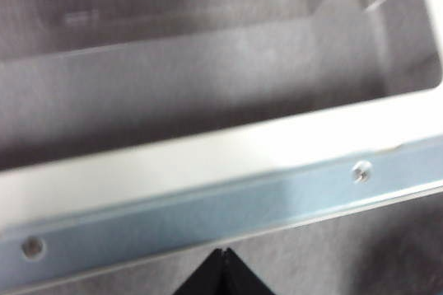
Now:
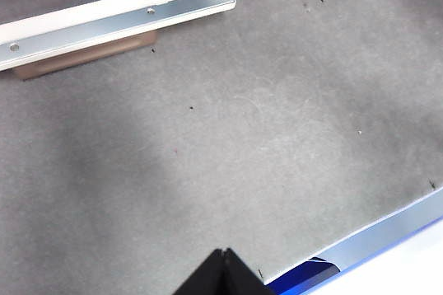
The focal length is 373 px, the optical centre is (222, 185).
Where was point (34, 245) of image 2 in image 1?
out of view
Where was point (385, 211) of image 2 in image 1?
out of view
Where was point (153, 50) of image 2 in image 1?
hidden
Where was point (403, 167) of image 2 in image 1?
out of view
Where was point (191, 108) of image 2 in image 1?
out of view
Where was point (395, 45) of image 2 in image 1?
out of view
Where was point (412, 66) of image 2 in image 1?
out of view
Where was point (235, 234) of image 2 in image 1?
out of view
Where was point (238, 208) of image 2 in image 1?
out of view
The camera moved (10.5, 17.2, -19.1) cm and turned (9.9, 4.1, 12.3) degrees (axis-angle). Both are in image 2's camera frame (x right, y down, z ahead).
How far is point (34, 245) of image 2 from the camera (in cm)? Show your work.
Same point in image 1: out of view, so can't triangulate
Estimated depth ≈ 31.0 cm
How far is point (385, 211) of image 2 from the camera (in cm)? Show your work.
Same point in image 1: out of view, so can't triangulate
Estimated depth ≈ 37.8 cm
